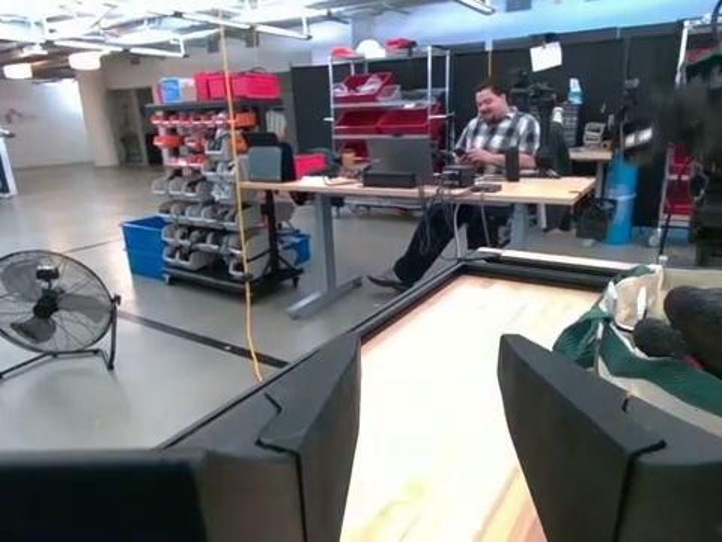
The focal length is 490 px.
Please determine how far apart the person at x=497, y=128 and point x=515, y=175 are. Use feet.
~1.7 feet
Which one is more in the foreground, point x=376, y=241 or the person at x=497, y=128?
The person at x=497, y=128 is closer.
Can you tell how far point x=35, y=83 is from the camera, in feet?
The camera is 18.8 feet from point x=35, y=83.
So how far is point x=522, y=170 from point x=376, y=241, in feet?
About 6.4 feet, straight-line.
